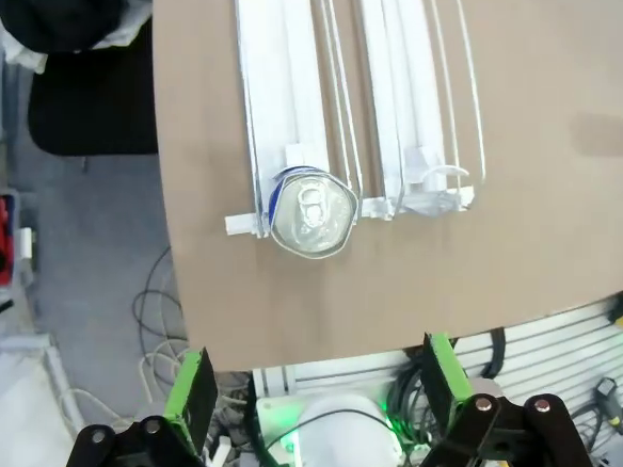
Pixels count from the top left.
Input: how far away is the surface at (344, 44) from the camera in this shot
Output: Approximately 33.8 cm.
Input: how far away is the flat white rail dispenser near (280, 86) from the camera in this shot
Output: Approximately 33.5 cm.
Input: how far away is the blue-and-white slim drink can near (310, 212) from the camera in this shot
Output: Approximately 22.0 cm.
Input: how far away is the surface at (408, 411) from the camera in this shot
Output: Approximately 53.2 cm.
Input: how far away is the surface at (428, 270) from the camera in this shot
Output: Approximately 38.6 cm.
